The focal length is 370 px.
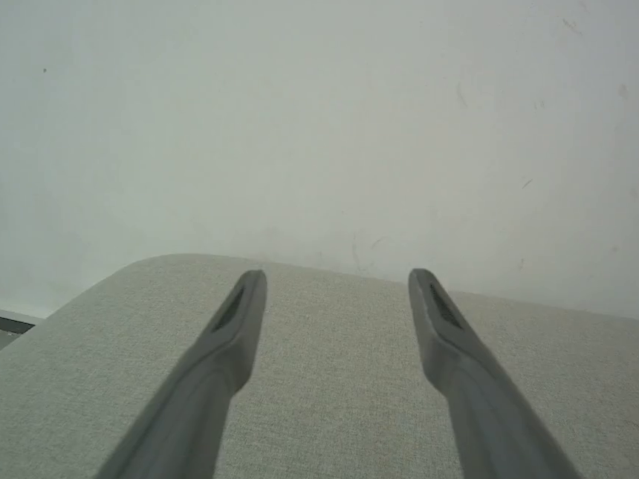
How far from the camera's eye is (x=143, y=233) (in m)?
0.660

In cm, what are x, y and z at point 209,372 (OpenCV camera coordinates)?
(-2.1, 2.6, 7.3)

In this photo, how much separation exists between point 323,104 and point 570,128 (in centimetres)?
33.2

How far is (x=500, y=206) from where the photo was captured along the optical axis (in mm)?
512

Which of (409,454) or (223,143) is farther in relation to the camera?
(223,143)

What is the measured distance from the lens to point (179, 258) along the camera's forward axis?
1.645 ft

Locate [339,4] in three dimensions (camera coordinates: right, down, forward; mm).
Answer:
(24, -294, 441)

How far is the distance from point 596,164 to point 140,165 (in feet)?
2.217

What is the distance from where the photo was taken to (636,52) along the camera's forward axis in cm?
38.7

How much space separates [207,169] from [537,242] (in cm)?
51.9

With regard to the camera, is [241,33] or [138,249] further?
[138,249]

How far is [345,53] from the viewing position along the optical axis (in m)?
0.466

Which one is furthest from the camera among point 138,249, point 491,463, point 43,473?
point 138,249

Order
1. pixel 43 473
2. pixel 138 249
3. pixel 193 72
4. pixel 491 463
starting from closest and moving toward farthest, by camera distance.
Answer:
pixel 491 463
pixel 43 473
pixel 193 72
pixel 138 249

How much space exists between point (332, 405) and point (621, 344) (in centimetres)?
29.6

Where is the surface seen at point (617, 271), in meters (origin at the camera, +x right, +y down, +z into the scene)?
(0.453, 0.050, 0.512)

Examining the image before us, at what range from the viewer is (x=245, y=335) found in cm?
8.3

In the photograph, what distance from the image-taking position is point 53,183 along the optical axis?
64.9 cm

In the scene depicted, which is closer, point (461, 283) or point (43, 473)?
point (43, 473)

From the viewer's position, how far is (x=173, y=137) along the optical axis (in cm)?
56.7

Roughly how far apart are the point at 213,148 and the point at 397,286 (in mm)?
345

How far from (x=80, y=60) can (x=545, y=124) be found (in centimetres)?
65.9

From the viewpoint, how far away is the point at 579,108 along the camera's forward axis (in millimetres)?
430
